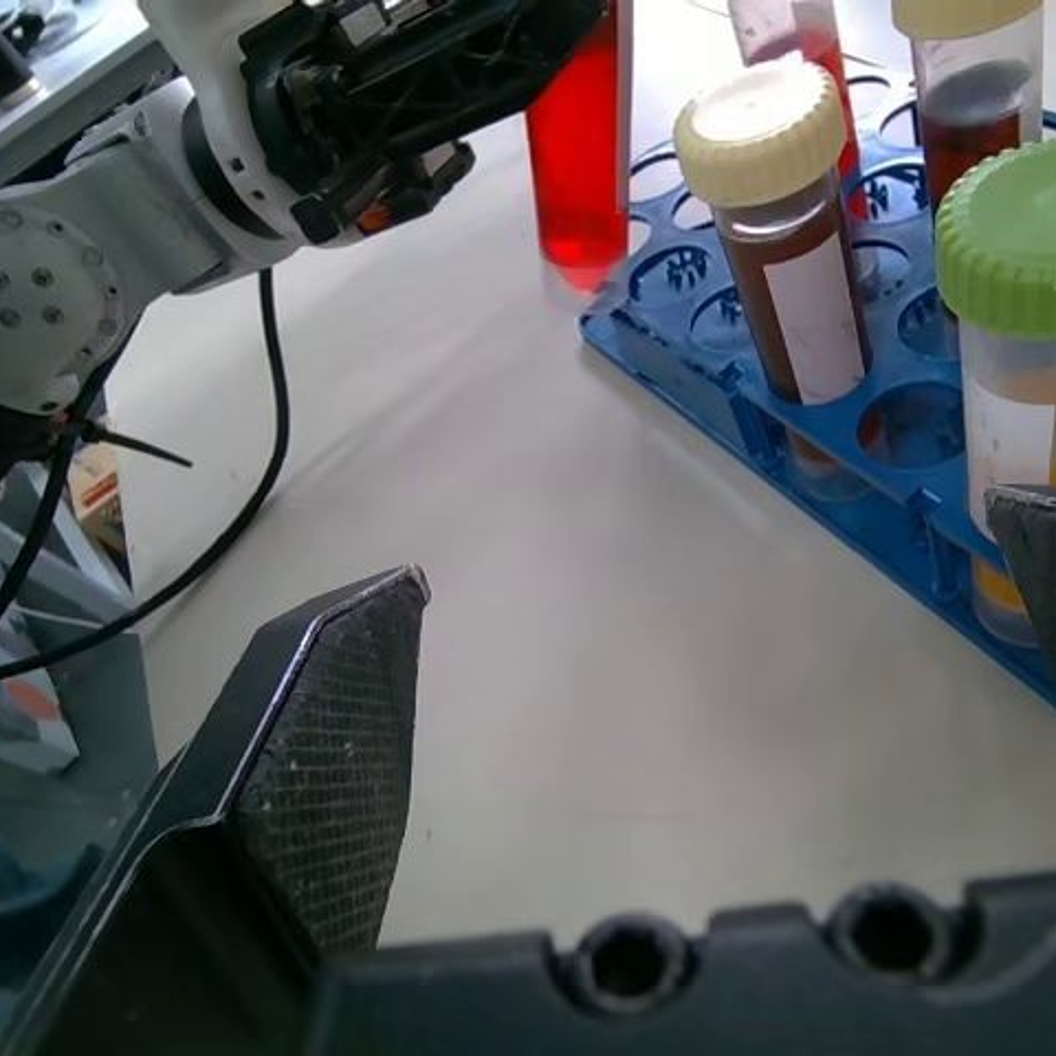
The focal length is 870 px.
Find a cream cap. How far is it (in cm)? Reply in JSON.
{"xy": [764, 133], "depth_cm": 16.9}
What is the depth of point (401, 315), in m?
0.392
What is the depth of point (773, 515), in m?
0.267
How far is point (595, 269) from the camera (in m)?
0.317
